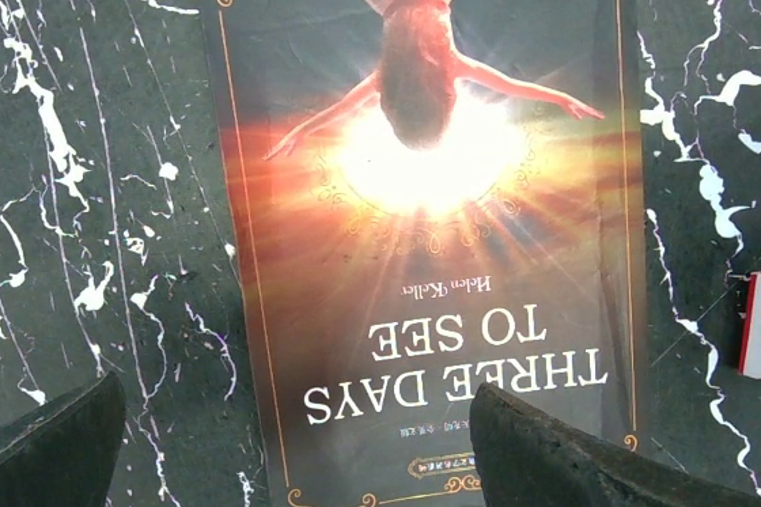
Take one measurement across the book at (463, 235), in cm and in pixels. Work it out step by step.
Actual size ≈ 14.2 cm
Endpoints: (239, 268), (643, 210)
Apparent size = sqrt((643 - 239)^2 + (268 - 210)^2) = 408 px
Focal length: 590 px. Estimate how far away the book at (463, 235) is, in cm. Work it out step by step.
Distance = focal length * actual size / apparent size = 590 * 14.2 / 408 = 20.5 cm
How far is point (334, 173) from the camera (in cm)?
20.0
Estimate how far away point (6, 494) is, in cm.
9.0
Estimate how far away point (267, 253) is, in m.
0.20
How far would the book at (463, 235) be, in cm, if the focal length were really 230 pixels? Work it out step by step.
Distance = focal length * actual size / apparent size = 230 * 14.2 / 408 = 8.0 cm
